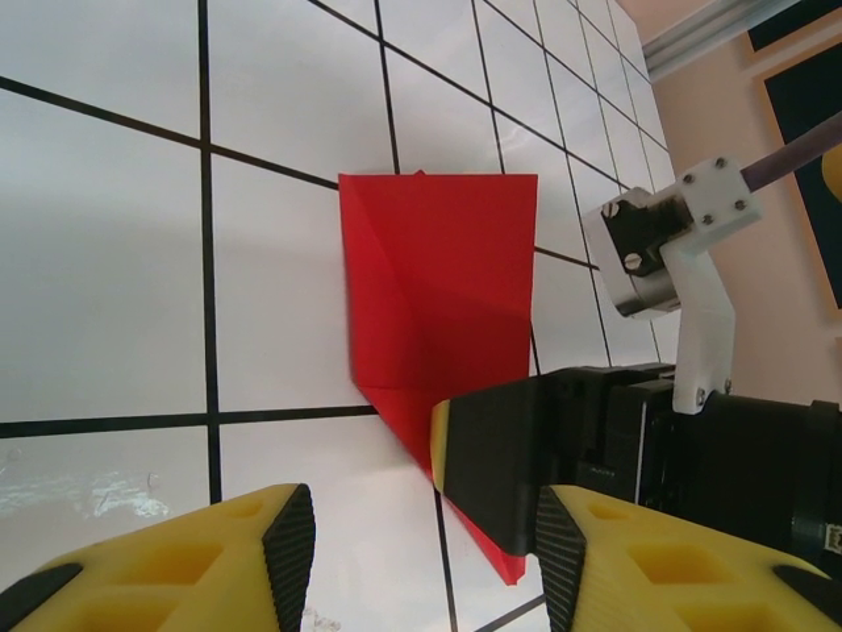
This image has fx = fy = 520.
* **the red paper located at x=434, y=277 lateral offset from jaws (cm; count right as positive):** 0.5
* **the red paper located at x=434, y=277 forward offset from the fingertips along the approach axis (cm):** 15.2
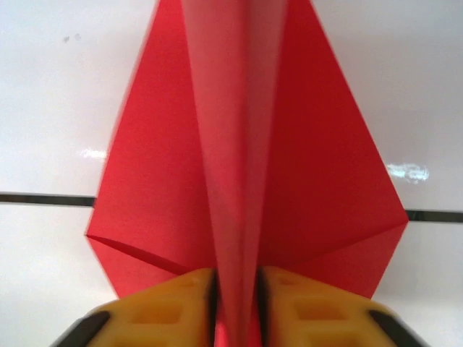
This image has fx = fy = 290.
* **the paper plane located at x=239, y=144 forward offset from the fingertips along the approach axis (cm):** 1.0
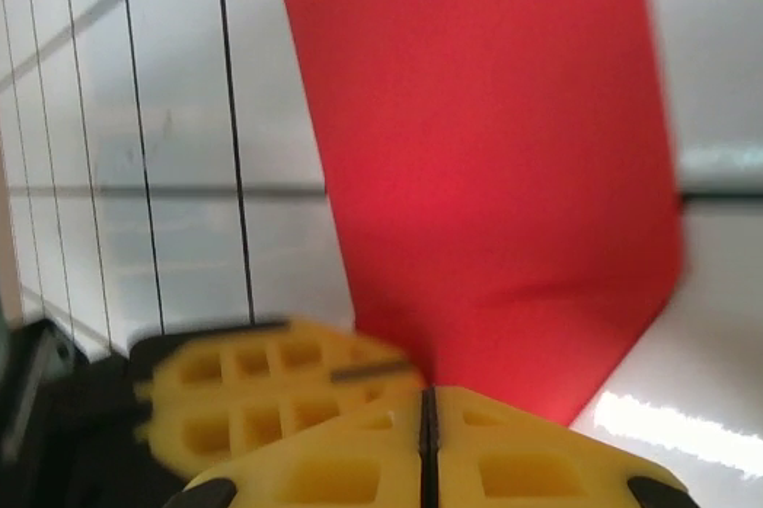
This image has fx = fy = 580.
* **the upright paper located at x=491, y=127 forward offset from the fingertips along the approach axis (cm):** 5.3
